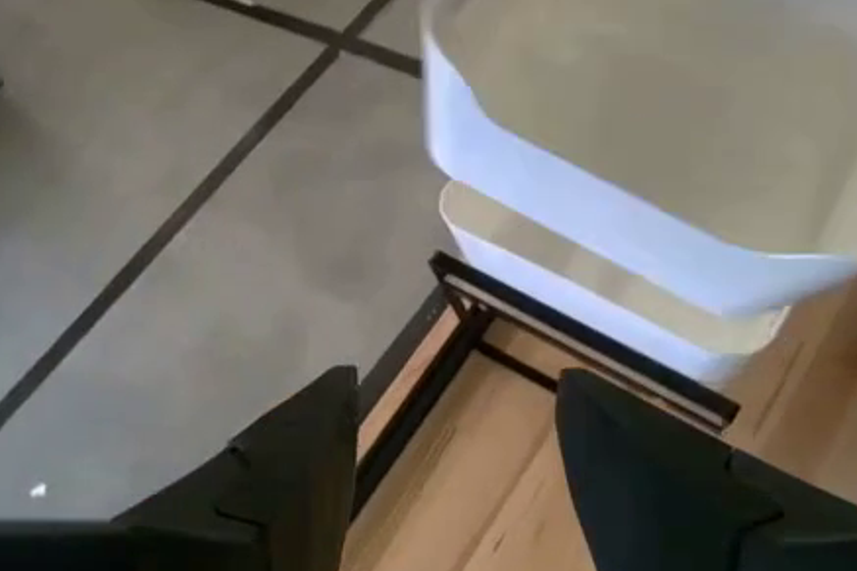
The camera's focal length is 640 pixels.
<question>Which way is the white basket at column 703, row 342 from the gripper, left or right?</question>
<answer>right</answer>
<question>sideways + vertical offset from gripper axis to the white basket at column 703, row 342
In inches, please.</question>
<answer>right: 5.4 in, down: 3.2 in</answer>
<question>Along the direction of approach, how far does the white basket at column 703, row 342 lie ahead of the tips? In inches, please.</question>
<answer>approx. 7.8 in</answer>
